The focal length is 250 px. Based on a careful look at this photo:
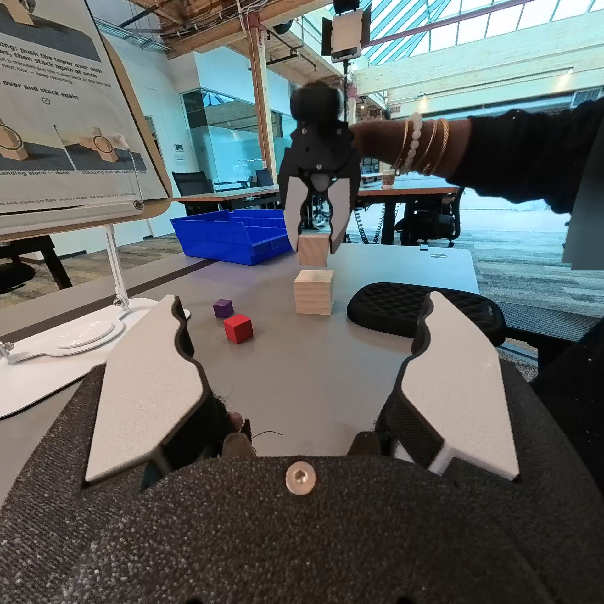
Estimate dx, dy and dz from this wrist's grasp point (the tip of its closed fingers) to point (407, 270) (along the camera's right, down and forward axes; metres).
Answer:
(0.212, -0.054, 0.362)

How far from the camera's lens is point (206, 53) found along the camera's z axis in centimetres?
454.1

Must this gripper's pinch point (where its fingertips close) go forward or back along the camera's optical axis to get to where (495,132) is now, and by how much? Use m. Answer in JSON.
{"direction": "forward", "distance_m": 0.175}

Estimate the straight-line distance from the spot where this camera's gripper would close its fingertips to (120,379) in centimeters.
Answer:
9.3

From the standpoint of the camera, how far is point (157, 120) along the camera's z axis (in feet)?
14.905

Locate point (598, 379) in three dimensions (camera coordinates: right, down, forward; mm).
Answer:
(247, 64, 211)

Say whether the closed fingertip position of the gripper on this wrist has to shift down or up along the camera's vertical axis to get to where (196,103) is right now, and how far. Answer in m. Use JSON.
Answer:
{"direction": "up", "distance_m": 3.782}

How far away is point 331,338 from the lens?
1.022 feet

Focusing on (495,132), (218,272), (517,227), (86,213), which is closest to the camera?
(86,213)

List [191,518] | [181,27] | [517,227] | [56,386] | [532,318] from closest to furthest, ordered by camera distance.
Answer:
[191,518] → [56,386] → [532,318] → [517,227] → [181,27]

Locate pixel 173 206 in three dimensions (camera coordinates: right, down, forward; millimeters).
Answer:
(-2497, -1854, 4936)

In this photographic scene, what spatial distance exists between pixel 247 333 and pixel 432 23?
723.2cm

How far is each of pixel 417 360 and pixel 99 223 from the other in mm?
376

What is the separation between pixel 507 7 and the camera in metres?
4.241

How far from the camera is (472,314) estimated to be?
302mm

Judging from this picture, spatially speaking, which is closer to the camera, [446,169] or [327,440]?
[327,440]

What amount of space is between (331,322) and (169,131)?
19.838 feet

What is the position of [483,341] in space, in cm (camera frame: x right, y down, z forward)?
(6.3, 1.4, 8.7)

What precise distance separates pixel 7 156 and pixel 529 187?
588 mm

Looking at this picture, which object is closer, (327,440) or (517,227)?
(327,440)

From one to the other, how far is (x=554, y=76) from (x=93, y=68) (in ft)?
25.115

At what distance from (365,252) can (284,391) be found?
0.492 m

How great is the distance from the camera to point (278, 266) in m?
0.581

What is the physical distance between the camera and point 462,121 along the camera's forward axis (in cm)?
33.3

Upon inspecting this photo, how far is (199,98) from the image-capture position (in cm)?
476.9

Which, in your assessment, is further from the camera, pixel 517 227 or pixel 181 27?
pixel 181 27

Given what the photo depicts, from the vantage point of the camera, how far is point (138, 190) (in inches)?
13.38
